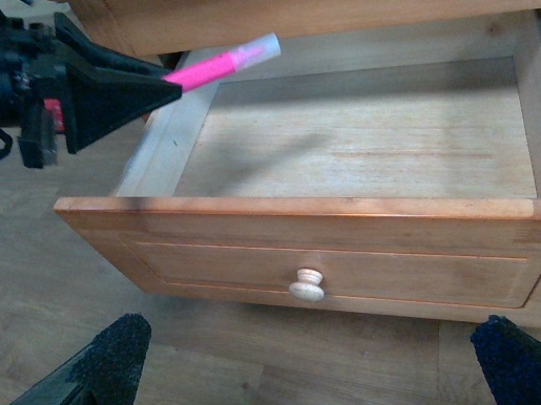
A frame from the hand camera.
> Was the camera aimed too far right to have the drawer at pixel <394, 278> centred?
no
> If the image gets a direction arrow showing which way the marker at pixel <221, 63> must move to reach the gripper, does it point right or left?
right
